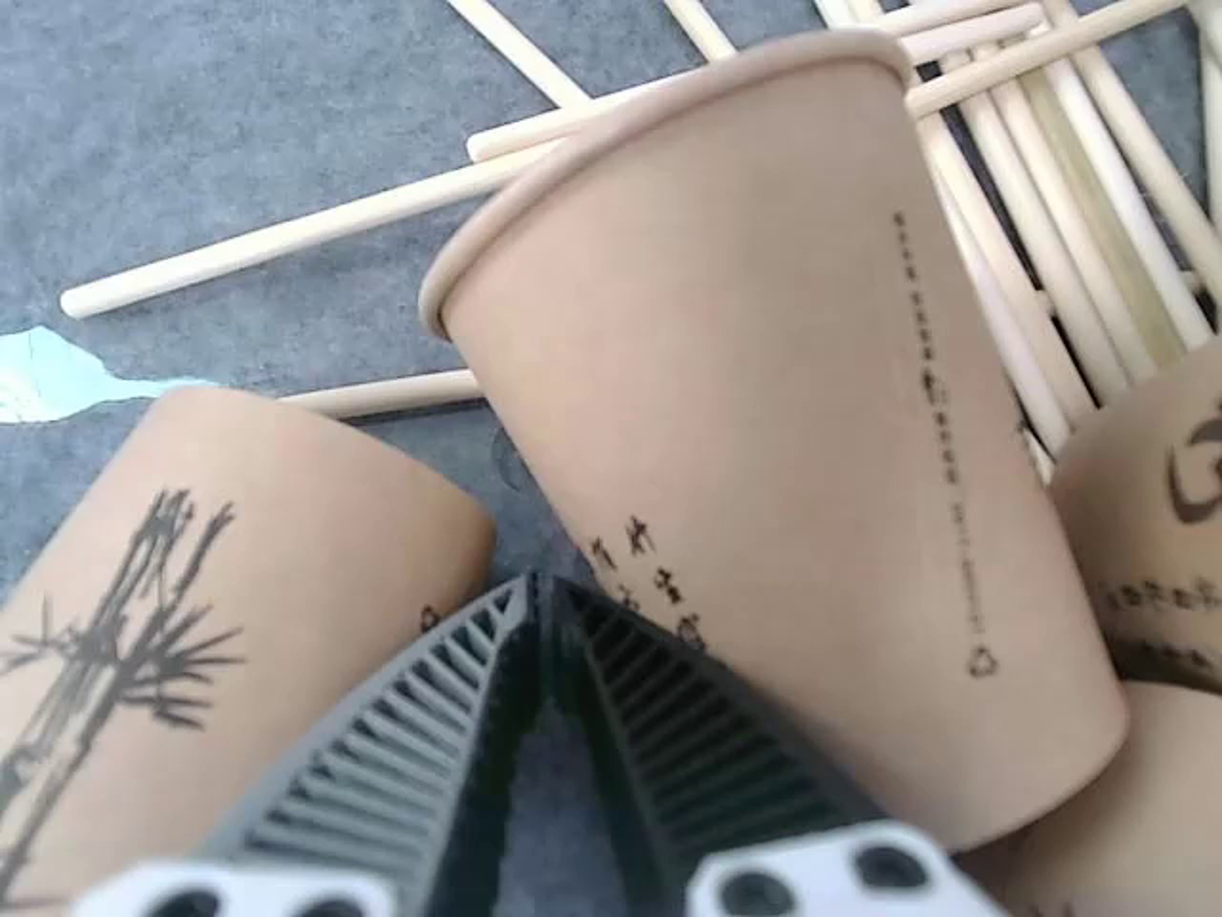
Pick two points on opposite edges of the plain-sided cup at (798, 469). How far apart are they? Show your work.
Real size ≈ 5.9 cm
Edge pixels: (580, 545), (1015, 395)
Size in the image = √((1015 - 580)² + (545 - 395)²) = 460 px
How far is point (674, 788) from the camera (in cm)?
8.4
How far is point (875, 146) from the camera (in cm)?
10.1
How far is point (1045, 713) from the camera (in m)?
0.097
